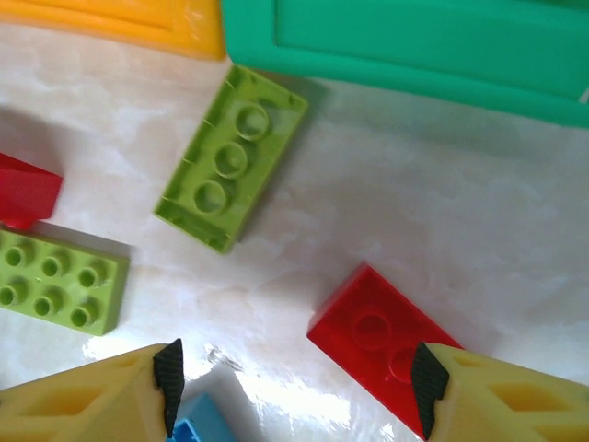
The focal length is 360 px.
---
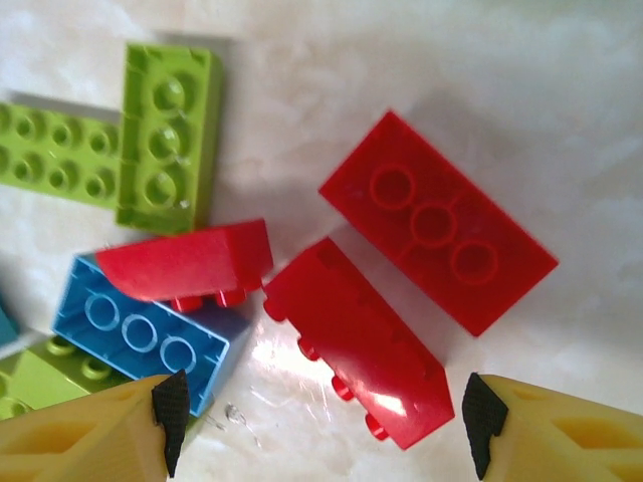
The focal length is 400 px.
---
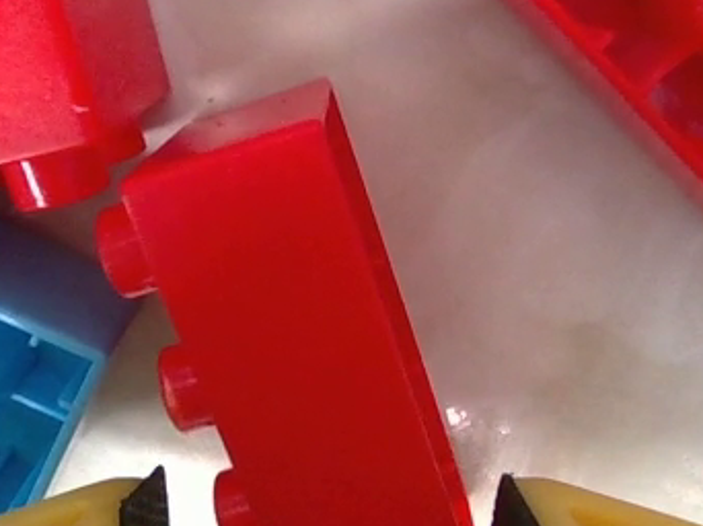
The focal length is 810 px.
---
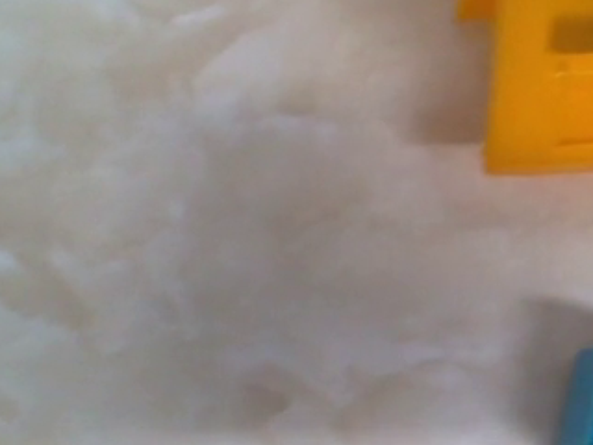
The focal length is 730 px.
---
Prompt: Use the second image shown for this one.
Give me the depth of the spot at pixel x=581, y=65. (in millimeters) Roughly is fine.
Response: About 119 mm

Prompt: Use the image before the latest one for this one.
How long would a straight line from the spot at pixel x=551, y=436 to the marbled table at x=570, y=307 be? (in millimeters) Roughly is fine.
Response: About 19 mm

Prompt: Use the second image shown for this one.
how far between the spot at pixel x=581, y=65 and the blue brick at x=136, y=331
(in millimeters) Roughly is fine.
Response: About 172 mm

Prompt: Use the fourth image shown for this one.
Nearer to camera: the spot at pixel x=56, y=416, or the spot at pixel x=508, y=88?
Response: The spot at pixel x=508, y=88

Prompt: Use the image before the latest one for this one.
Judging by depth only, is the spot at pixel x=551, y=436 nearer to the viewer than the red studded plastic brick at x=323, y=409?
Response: No

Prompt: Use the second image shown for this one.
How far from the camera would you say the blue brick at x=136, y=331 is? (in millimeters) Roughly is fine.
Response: About 143 mm

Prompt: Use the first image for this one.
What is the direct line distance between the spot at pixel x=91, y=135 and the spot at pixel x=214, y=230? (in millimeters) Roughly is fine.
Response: About 69 mm

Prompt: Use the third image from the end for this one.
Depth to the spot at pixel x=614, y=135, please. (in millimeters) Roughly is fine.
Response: About 120 mm

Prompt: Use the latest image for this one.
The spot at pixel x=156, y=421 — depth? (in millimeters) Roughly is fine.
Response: About 184 mm

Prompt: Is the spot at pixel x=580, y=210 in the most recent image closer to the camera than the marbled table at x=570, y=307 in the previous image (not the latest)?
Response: No

